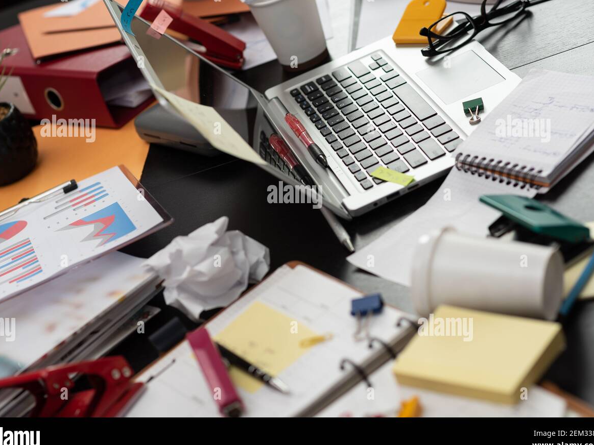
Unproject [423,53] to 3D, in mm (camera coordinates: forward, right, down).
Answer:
(1069, 220, -294)

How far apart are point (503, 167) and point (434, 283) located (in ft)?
0.78

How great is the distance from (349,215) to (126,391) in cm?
37

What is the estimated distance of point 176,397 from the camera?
2.21 ft

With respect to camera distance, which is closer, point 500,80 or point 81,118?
point 500,80

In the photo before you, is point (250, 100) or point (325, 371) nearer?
point (325, 371)

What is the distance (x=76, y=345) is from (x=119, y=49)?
727mm

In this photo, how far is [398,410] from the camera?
58 cm

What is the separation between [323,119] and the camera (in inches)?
39.8

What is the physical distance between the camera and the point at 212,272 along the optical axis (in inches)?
30.5

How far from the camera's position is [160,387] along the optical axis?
692mm

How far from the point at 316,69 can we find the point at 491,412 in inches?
29.9

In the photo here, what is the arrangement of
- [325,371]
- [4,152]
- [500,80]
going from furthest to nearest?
[4,152]
[500,80]
[325,371]

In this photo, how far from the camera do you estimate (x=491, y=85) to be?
0.96m

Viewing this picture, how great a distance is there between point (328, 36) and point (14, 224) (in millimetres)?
710

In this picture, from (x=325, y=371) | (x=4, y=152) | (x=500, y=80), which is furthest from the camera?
(x=4, y=152)

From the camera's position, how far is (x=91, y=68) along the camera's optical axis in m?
1.25

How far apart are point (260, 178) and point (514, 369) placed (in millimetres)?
570

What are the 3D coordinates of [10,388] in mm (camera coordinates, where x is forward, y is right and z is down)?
(731, -341, 198)

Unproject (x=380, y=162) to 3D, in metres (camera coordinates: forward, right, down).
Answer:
(0.89, 0.12, -0.09)

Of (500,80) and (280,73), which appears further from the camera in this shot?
(280,73)

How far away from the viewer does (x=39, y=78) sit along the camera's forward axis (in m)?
1.30
